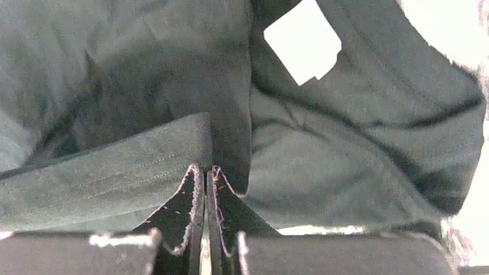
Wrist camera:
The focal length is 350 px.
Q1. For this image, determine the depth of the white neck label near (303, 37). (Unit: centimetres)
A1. 16.3

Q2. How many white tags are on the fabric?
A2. Just one.

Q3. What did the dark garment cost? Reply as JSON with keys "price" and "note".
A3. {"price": null, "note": "The photo can't show what the garment cost."}

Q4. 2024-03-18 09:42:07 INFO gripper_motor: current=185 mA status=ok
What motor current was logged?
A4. The logged motor current was 185 mA.

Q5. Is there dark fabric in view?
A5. Yes, dark fabric fills much of the view.

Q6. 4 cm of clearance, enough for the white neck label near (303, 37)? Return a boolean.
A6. true

